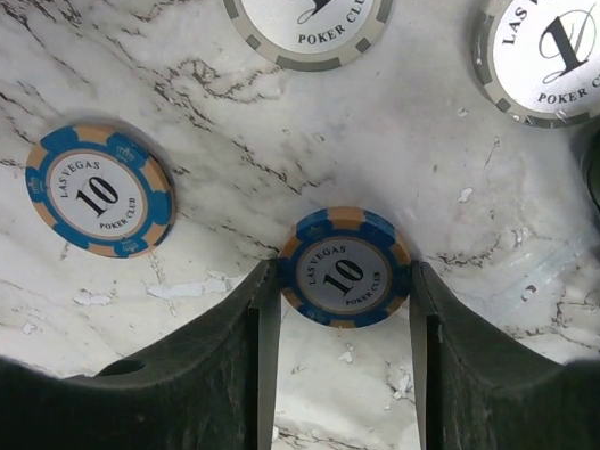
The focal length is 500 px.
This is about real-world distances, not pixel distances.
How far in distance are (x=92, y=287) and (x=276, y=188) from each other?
0.243 ft

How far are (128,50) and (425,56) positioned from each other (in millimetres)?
75

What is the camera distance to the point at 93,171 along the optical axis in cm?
14.2

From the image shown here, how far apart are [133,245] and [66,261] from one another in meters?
0.030

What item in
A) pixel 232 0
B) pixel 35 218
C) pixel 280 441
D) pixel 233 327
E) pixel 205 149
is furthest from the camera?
pixel 280 441

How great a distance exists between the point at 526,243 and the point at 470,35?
6.2 cm

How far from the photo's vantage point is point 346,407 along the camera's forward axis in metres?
0.183

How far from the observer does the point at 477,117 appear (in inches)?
4.80

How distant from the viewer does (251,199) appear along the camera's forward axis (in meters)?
0.145

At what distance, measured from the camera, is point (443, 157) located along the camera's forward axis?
12.9 cm

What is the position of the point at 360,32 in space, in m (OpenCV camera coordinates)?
(0.014, -0.046, 0.115)

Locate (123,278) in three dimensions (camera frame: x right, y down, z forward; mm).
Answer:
(-56, 17, 168)

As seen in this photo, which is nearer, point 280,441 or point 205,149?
point 205,149

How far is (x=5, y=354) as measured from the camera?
0.641 ft

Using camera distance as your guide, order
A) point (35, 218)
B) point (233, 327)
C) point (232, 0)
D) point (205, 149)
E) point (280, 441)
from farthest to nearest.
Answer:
point (280, 441) > point (35, 218) > point (205, 149) > point (232, 0) > point (233, 327)

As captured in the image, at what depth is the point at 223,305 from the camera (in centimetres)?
10.9

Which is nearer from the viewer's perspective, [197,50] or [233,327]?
[233,327]

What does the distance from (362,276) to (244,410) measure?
2.50 inches

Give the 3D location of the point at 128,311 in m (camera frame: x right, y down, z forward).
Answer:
(-0.056, 0.029, 0.175)

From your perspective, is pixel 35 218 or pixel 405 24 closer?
pixel 405 24

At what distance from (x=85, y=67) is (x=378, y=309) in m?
0.104

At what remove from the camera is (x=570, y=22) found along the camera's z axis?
0.332ft

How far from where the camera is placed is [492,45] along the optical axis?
4.19 inches
